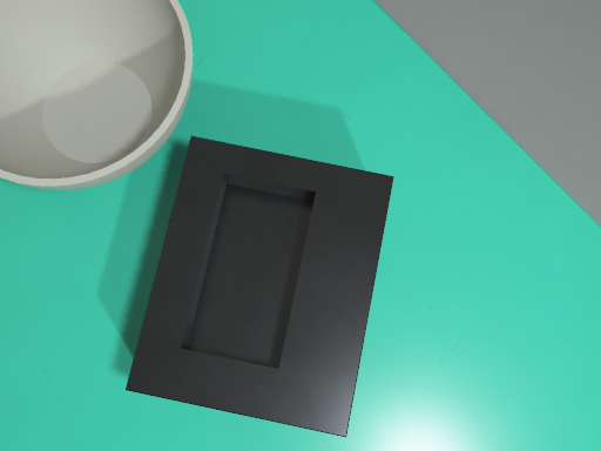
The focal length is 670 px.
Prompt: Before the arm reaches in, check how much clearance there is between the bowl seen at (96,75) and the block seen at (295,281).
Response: Approximately 0.9 cm

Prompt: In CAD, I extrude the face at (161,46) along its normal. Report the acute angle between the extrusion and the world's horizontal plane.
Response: Approximately 28°

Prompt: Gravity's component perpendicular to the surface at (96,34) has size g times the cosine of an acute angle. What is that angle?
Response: Approximately 57°

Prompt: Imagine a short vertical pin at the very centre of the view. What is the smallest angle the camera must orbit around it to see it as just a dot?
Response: Approximately 13°

